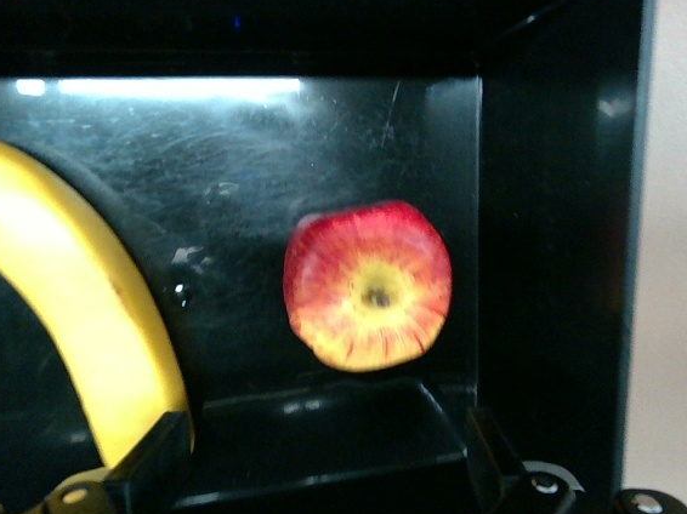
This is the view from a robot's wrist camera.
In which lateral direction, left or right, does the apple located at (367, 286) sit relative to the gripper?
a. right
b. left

a

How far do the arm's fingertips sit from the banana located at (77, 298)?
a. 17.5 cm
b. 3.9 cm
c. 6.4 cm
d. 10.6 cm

d

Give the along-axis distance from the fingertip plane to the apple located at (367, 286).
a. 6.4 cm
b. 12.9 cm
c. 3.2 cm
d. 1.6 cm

d

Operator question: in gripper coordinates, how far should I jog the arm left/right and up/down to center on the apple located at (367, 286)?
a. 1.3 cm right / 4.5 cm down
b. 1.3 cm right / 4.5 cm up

b

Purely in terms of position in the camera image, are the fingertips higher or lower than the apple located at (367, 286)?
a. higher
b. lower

b

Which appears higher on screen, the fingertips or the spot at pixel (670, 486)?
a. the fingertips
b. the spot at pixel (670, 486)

a

